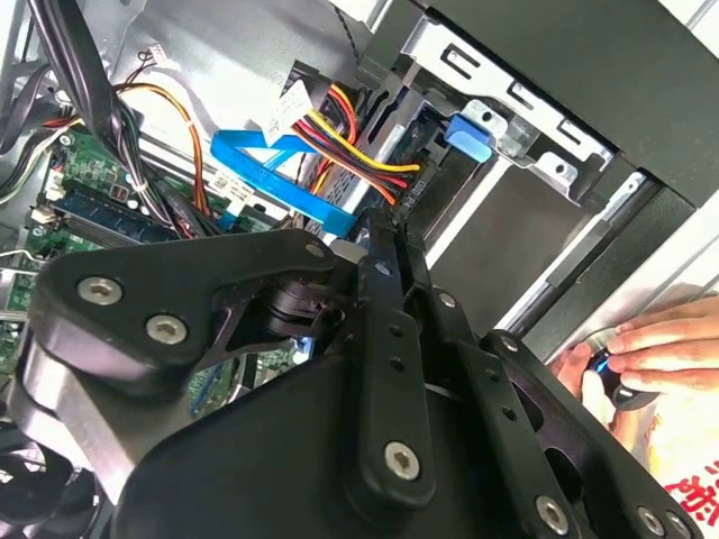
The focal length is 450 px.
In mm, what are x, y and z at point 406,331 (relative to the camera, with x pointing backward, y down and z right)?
(-92, 13, 10)

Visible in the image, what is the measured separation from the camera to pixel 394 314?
3.75 inches

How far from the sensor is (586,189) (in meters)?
0.158

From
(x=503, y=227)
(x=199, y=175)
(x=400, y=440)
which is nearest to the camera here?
(x=400, y=440)

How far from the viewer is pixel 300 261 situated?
0.104m

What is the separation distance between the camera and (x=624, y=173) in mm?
154

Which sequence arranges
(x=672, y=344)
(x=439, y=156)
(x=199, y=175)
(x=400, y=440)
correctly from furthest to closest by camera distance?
(x=672, y=344)
(x=199, y=175)
(x=439, y=156)
(x=400, y=440)

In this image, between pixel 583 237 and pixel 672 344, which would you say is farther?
pixel 672 344

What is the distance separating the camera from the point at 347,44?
0.277 metres

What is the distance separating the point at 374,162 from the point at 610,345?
0.345 m

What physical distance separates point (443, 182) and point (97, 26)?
0.596 feet

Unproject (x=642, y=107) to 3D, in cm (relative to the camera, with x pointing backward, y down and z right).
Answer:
(-13.9, -5.1, 9.0)

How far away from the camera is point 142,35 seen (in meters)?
0.264

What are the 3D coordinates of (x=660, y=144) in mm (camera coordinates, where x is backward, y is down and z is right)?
(-145, -41, 100)

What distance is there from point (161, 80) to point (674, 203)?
281mm

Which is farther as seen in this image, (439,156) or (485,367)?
(439,156)

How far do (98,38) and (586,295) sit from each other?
0.819ft

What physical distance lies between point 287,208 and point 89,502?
26.4 centimetres

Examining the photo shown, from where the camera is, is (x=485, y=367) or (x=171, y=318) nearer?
(x=171, y=318)

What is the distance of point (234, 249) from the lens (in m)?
0.095

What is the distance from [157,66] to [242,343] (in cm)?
23.8

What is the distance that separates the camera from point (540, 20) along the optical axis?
125 millimetres

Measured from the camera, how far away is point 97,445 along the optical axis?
6.4 centimetres
